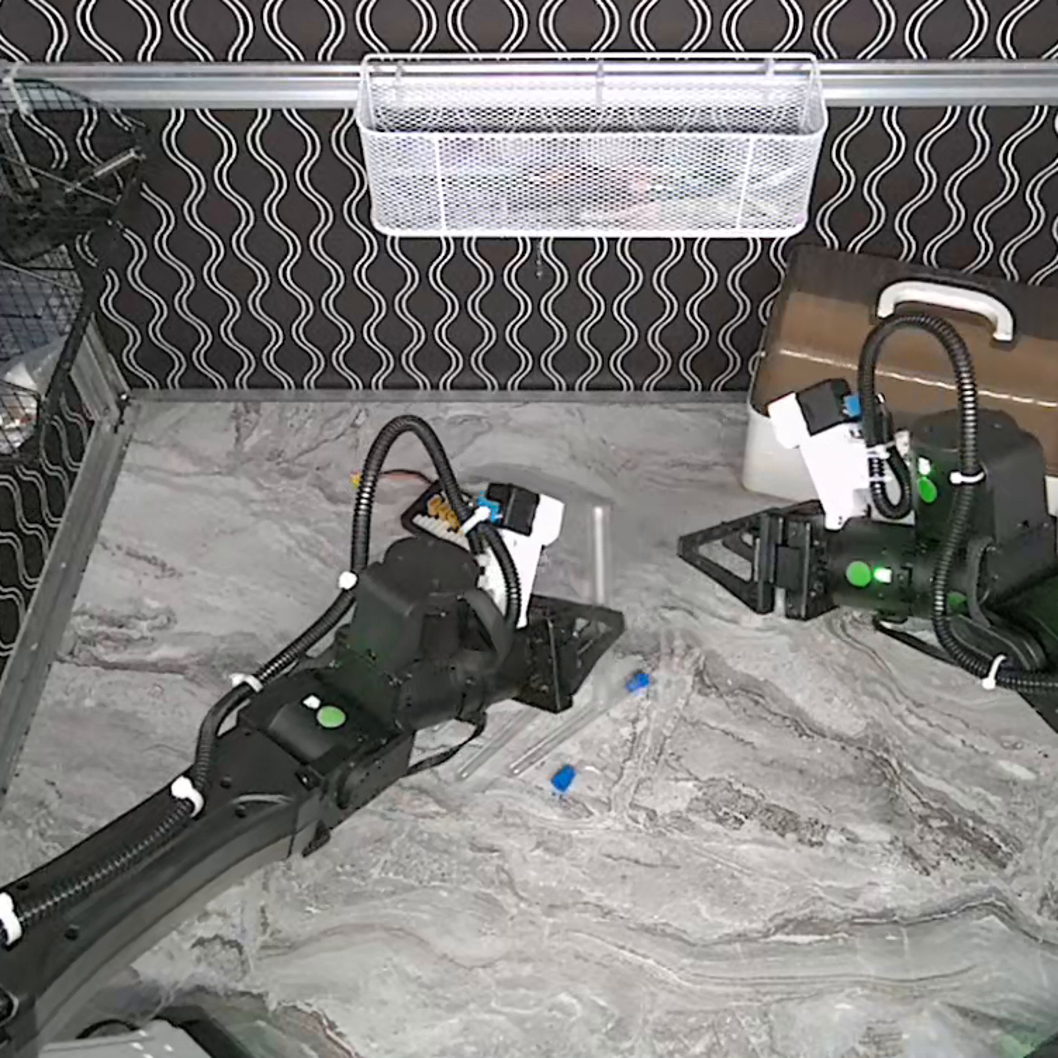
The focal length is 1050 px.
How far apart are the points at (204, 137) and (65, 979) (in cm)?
80.9
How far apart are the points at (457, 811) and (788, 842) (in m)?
0.288
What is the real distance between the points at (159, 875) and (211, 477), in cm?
73.3
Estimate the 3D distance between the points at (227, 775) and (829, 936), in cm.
54.6
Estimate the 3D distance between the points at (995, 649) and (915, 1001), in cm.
42.2
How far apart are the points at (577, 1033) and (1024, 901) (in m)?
0.385
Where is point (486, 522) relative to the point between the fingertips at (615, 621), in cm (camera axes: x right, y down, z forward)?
-8.9, -7.4, -9.8
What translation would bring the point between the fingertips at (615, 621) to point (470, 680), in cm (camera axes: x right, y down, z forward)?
-9.7, 2.5, -11.4
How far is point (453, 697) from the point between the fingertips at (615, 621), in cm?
16.5
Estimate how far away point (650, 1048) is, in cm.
80.2
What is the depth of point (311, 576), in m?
1.080
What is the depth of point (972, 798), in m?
0.927
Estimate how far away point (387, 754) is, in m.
0.587
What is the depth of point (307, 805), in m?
0.547
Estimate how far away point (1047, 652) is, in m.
0.530
